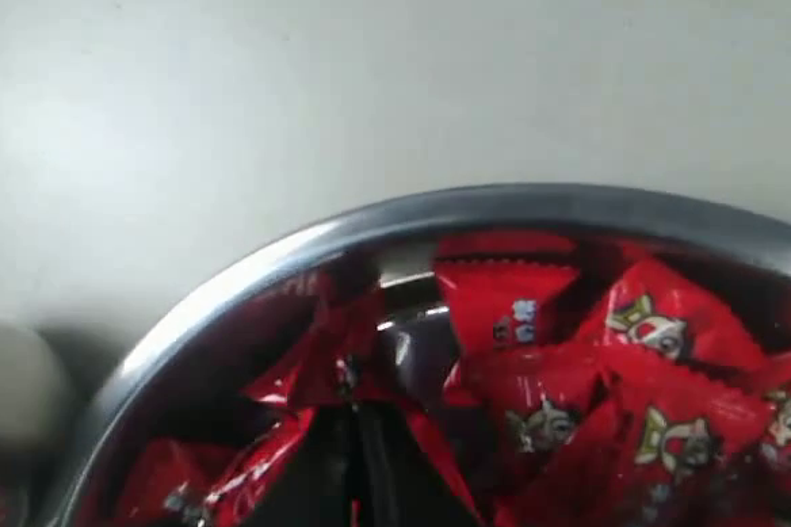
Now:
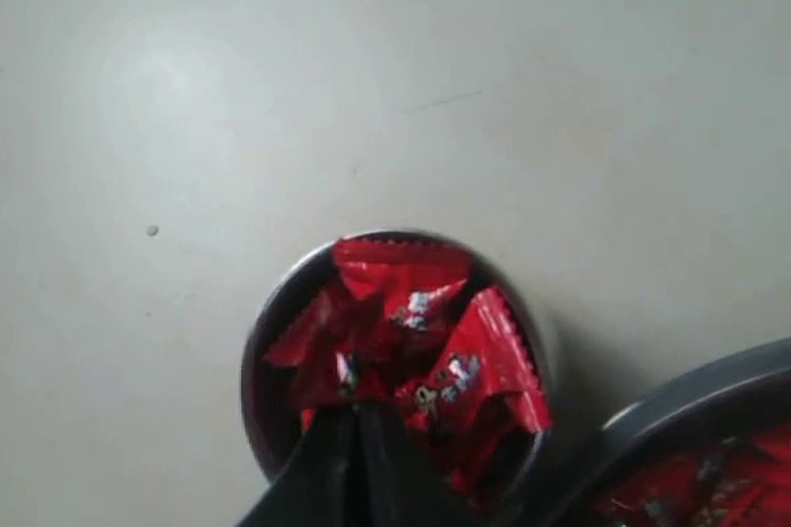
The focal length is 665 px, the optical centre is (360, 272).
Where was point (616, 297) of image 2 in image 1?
[140, 289]
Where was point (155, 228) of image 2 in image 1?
out of view
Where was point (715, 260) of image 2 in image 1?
[207, 219]
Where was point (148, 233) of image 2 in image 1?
out of view
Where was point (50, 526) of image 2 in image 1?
out of view
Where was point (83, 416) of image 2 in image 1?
out of view
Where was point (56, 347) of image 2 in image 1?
out of view
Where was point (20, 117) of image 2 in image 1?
out of view
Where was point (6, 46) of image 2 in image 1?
out of view
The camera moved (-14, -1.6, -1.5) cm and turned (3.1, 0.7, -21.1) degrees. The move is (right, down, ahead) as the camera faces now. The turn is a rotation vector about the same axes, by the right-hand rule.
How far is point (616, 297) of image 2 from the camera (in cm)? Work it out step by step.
Match in image 1: (140, 289)
Lens distortion: small
Corrected for the turn = (140, 289) rotated by (-3.1, -0.7, 21.1) degrees = (133, 242)
Parallax in x = 133 - 616 = -483 px
Pixels from centre = 133 - 360 = -227 px
Depth = (focal length * move right - pixels from centre * move ahead) / parallax = (665 * (-14) - (-227) * (-1.5)) / (-483) = (-9310 - 340.5) / (-483) = -9650.5 / (-483) = 20.0 cm
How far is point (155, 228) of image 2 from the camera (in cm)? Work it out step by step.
Match in image 1: out of view, so can't triangulate
Estimated depth ~ 24.9 cm
